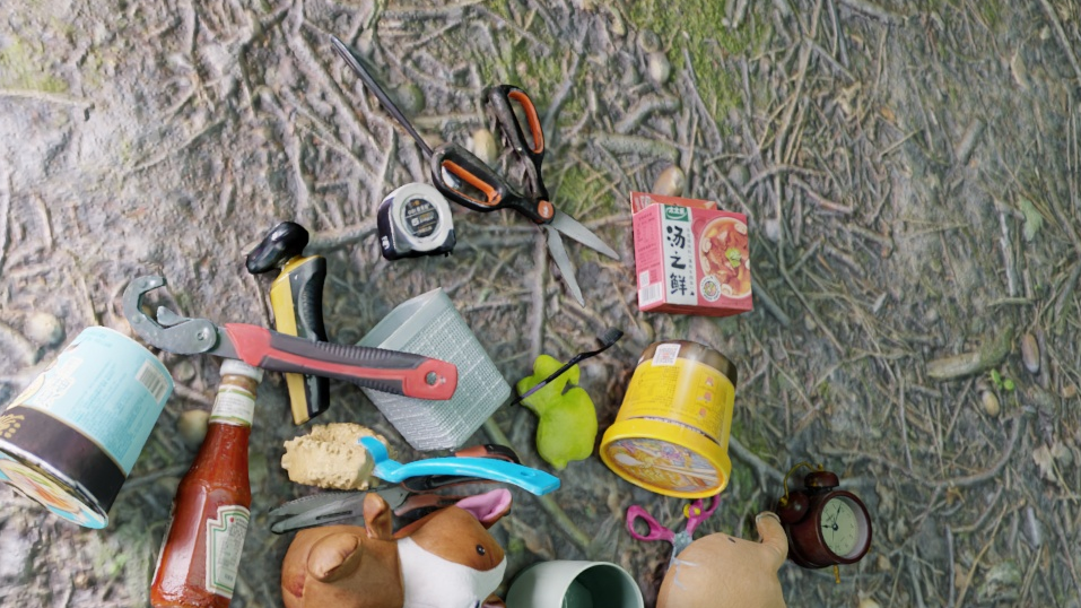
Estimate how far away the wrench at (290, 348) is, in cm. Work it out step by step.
Opposite edges: (123, 302), (450, 399)
Physical size across the line of sight ≈ 26.8 cm
Size in the image = √((450 - 123)² + (399 - 302)²) = 341 px
Focal length ≈ 1040 px
Distance = focal length · physical size / size in the image = 1040 · 26.8 / 341 = 81.7 cm
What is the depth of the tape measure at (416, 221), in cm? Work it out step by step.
Opposite edges: (376, 221), (453, 221)
Physical size across the line of sight ≈ 6.9 cm
Size in the image = 453 - 376 = 77 px
Distance = focal length · physical size / size in the image = 1040 · 6.9 / 77 = 93.2 cm
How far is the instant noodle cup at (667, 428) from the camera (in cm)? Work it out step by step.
Opposite edges: (676, 339), (676, 498)
Physical size across the line of sight ≈ 14.9 cm
Size in the image = 498 - 339 = 159 px
Distance = focal length · physical size / size in the image = 1040 · 14.9 / 159 = 97.5 cm
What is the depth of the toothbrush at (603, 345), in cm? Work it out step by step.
Opposite edges: (519, 405), (621, 329)
Physical size across the line of sight ≈ 11.7 cm
Size in the image = √((621 - 519)² + (405 - 329)²) = 127 px
Distance = focal length · physical size / size in the image = 1040 · 11.7 / 127 = 95.8 cm
